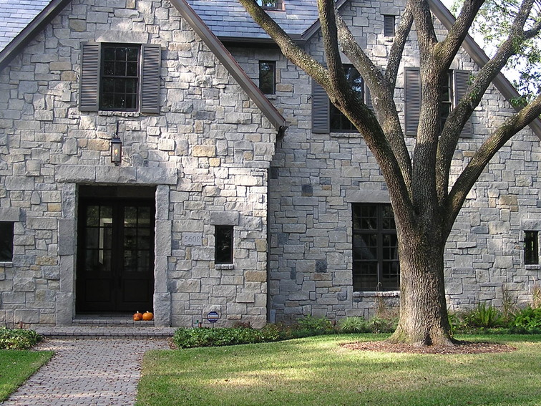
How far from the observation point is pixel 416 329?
36.3 feet

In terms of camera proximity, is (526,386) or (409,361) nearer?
(526,386)

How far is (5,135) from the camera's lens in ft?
46.3

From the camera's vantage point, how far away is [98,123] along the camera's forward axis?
14.3 m

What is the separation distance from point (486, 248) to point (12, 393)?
11.3 meters

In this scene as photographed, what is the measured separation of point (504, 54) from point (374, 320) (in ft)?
19.8

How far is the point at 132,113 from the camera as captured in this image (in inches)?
566

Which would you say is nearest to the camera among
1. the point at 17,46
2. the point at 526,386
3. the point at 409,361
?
the point at 526,386

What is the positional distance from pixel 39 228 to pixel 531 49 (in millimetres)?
16511

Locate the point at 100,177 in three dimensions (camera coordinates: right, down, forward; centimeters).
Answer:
(-338, -50, 1418)

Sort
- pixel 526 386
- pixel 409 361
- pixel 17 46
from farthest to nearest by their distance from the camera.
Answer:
pixel 17 46, pixel 409 361, pixel 526 386

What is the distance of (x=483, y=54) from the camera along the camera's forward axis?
16.5m

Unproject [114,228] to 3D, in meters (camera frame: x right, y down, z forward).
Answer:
(-3.54, 0.57, 16.25)

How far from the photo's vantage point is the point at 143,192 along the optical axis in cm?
1614

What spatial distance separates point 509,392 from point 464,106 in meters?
5.12

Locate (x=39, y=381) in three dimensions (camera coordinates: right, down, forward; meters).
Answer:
(-2.95, 2.27, 9.17)

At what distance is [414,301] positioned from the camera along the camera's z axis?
1109 centimetres

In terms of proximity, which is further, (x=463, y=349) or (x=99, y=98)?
(x=99, y=98)

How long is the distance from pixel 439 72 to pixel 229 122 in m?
4.85

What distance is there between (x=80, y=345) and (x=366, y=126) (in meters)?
6.26

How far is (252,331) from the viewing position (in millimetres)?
13363

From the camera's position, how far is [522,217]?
16532mm

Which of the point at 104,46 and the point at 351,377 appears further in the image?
the point at 104,46
